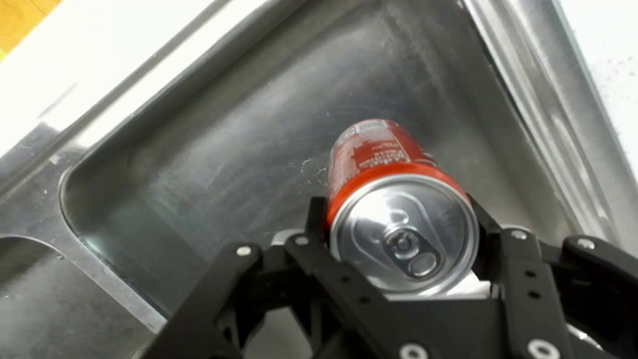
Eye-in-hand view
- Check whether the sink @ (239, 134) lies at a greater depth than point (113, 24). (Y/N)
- Y.
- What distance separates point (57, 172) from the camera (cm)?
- Roughly 29.0 cm.
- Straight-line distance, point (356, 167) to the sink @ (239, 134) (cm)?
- Roughly 29.0 cm.
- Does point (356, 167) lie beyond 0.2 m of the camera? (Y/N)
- N.
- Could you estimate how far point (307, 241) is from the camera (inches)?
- Roughly 4.9 in.
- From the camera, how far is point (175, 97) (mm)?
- Roughly 303 mm.
